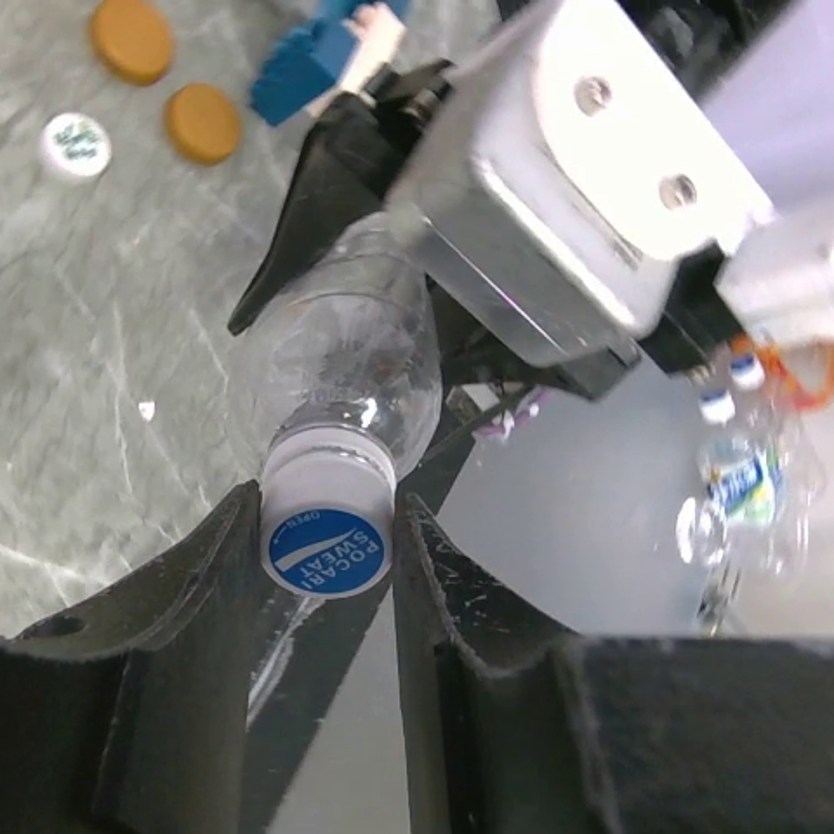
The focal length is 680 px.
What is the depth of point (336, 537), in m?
0.14
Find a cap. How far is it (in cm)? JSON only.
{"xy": [75, 146], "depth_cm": 31.3}
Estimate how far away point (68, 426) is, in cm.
31.7
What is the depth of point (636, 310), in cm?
9.9
